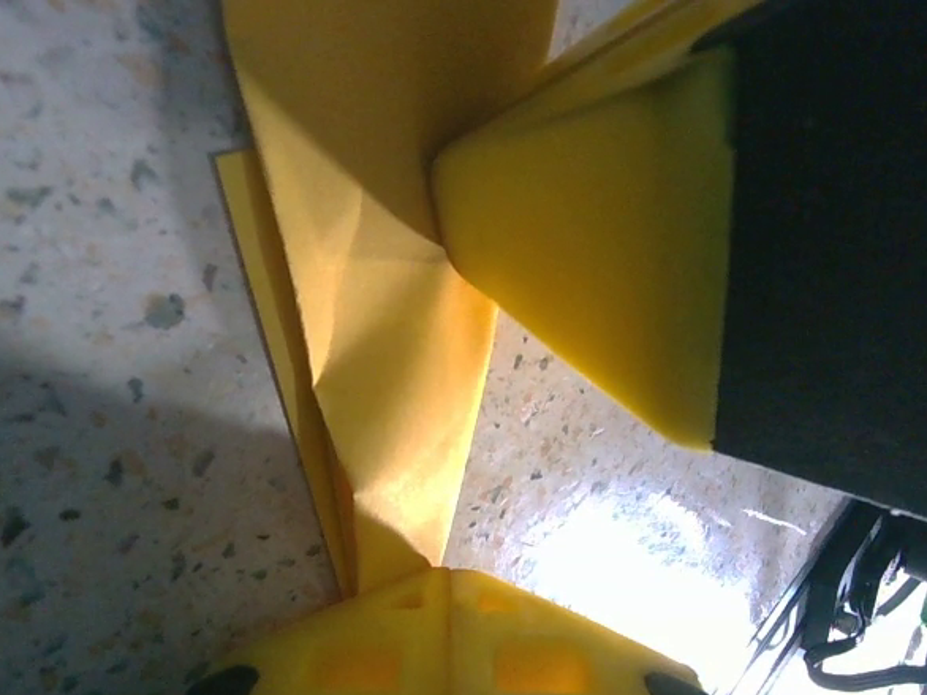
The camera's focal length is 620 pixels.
- Calculate the end-effector-frame translation, excluding approach, that aligns the gripper with the creased paper seen at column 393, row 317. A rough figure will do.
- Slide 1 cm to the left and 5 cm up.
